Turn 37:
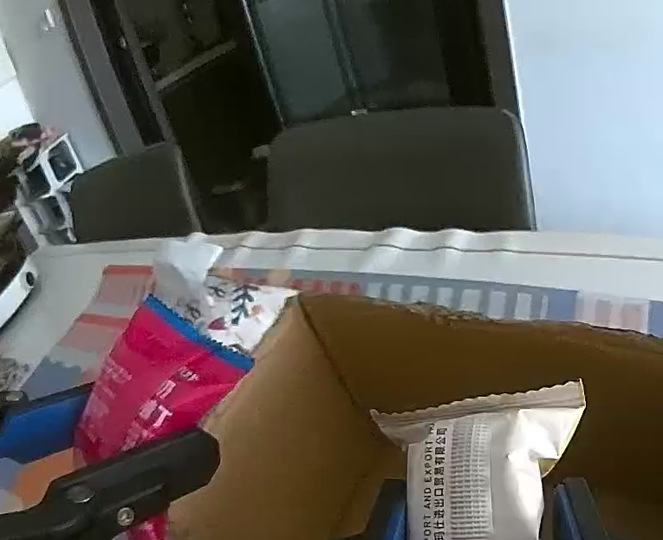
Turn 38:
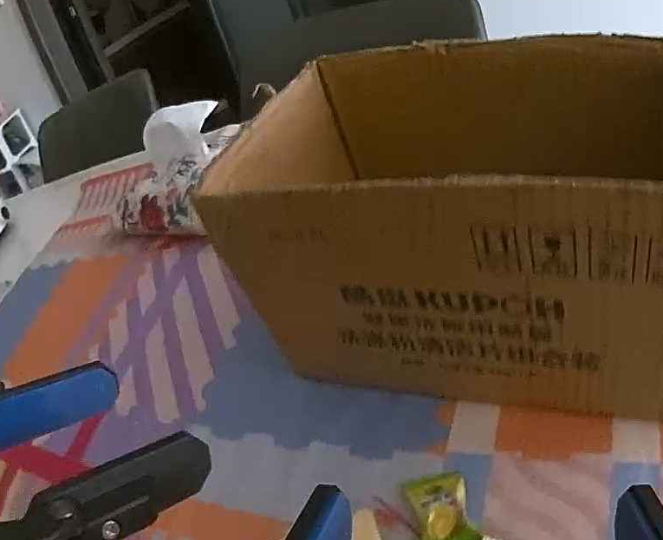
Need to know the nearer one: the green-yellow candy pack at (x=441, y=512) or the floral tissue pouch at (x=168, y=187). green-yellow candy pack
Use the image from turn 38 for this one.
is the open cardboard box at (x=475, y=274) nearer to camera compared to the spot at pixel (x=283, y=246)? Yes.
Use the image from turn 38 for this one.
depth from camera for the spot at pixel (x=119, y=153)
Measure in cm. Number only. 99.7
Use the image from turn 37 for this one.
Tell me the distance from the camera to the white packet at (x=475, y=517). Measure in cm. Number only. 9.6
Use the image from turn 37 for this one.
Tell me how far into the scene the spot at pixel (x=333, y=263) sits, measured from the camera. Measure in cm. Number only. 61.2
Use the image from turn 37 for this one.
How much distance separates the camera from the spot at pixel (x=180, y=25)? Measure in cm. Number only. 278.1
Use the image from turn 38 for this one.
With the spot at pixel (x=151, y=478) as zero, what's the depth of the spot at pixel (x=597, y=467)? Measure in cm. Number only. 9.9
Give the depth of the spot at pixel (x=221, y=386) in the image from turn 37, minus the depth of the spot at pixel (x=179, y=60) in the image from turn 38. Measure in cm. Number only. -235.1
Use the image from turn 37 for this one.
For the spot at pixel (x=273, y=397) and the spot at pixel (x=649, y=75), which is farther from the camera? spot at pixel (x=649, y=75)
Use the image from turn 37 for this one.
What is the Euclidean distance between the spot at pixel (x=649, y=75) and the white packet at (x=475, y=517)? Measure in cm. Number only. 123.6
